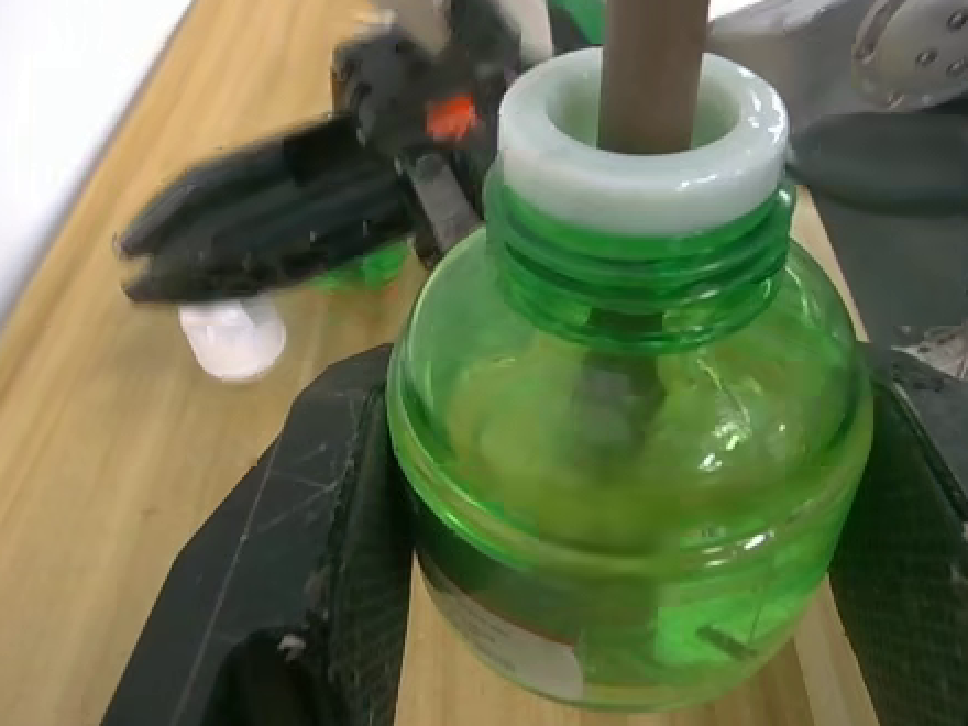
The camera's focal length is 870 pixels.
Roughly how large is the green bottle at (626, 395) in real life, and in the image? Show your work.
Actual span ~ 5.6 cm
Opposite edges: (550, 63), (696, 700)
Span in the image = sqrt((696 - 550)**2 + (700 - 63)**2) = 654 px
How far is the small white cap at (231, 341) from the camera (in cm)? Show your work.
Actual span ~ 2.6 cm
Opposite edges: (193, 345), (285, 336)
Span in the image = sqrt((285 - 193)**2 + (345 - 336)**2) = 92 px
Distance = focal length * actual span / span in the image = 870 * 2.6 / 92 = 24.6 cm
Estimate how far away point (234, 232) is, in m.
0.210
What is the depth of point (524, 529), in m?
0.068
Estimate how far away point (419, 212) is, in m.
0.204
